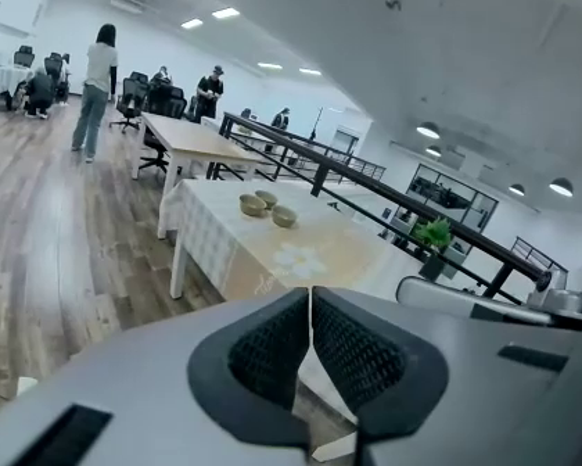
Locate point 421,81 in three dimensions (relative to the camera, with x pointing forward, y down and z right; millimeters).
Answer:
(2869, -2830, 2552)

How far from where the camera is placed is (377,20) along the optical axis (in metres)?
1.689

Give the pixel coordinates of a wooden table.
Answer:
[193,143]

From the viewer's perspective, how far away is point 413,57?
228.4cm

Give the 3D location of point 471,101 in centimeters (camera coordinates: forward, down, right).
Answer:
(273.7, -243.0, 364.5)

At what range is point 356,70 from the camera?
287.8 centimetres

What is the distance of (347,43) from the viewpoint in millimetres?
2288

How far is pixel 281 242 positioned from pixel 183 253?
60.0 cm

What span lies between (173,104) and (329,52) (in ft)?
7.989

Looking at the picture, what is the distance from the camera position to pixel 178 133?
4.955ft

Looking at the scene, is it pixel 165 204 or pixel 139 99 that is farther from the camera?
pixel 139 99

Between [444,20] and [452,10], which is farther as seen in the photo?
[444,20]

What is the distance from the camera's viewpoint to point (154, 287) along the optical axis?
1.201 meters

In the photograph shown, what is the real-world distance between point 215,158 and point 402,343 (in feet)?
5.320

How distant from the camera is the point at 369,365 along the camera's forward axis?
73 millimetres

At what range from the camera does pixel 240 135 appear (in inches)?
100.44

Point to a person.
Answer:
(92, 93)

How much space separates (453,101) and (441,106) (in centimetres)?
44.5

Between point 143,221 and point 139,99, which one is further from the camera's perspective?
point 139,99
